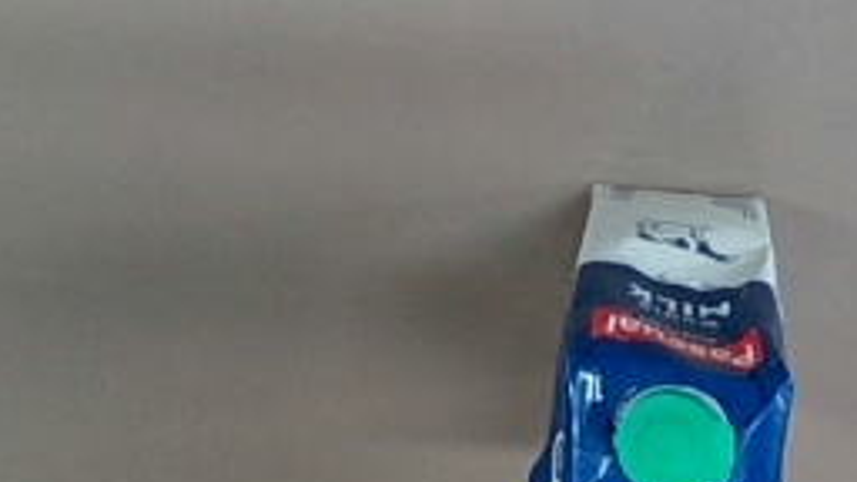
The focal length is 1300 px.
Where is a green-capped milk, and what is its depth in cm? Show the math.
Position in the image: (664, 433)
Opposite edges: (557, 382), (791, 400)
Span in pixels = sqrt((791 - 557)^2 + (400 - 382)^2) = 235 px
Real span: about 7.0 cm
Depth = focal length * real span / span in pixels = 1300 * 7.0 / 235 = 38.7 cm
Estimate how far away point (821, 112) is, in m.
0.56
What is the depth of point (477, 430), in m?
0.60
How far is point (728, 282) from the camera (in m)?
0.46
